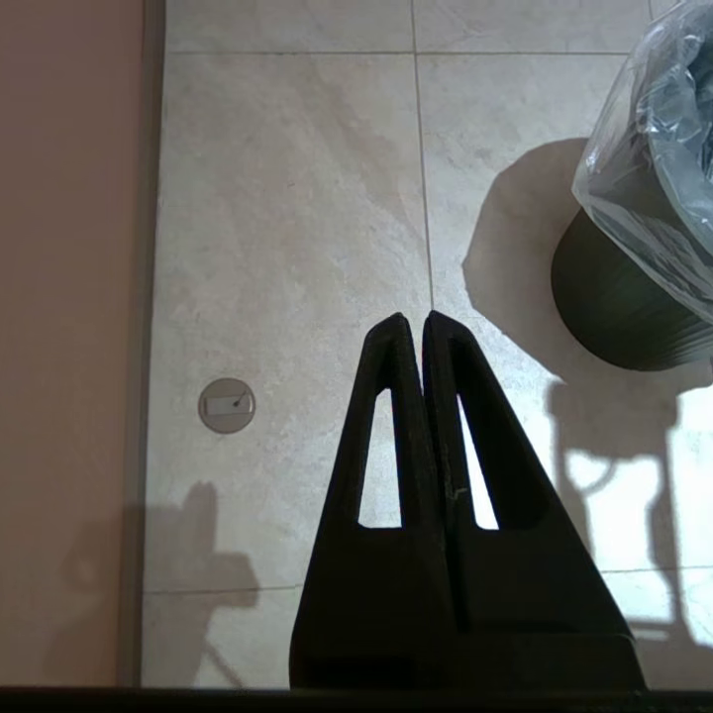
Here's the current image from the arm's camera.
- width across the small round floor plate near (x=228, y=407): 6 centimeters.
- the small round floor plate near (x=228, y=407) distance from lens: 66 centimeters.
